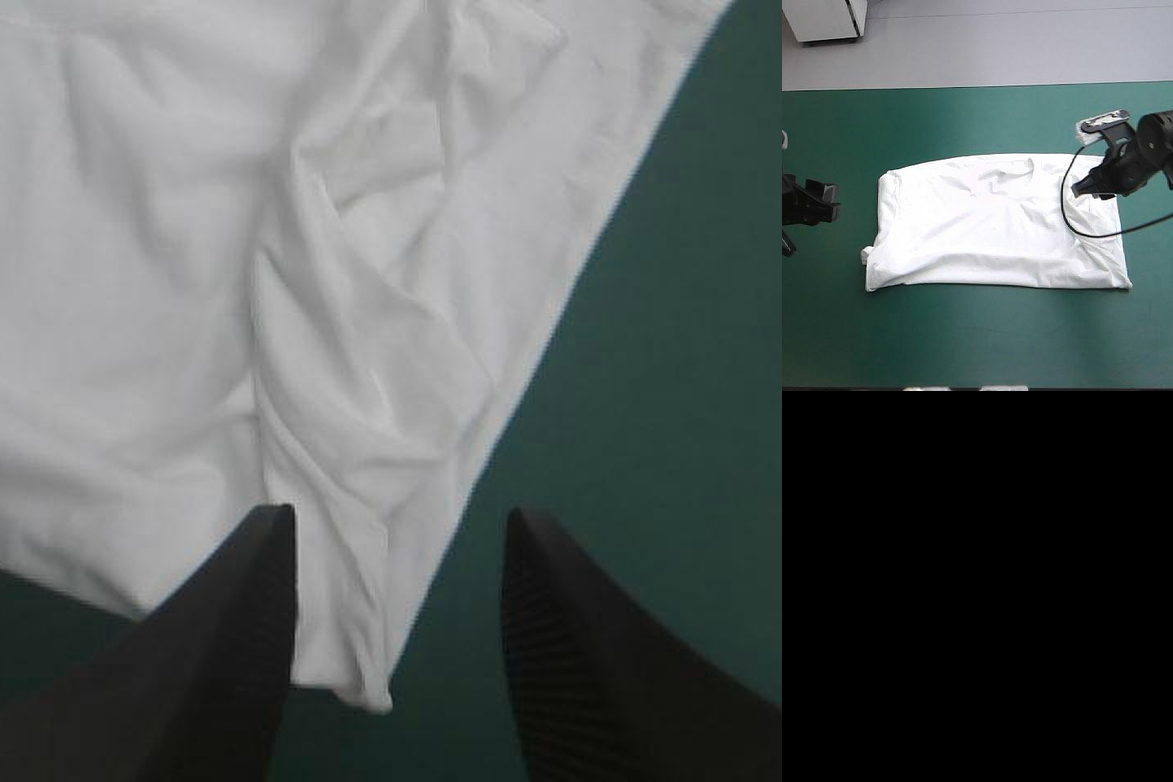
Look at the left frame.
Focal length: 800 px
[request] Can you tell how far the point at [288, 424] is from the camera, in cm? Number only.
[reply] 29.2
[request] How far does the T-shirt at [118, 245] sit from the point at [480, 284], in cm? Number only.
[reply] 13.4
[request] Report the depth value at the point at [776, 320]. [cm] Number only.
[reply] 30.7
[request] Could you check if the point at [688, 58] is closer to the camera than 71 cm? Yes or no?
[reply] Yes.
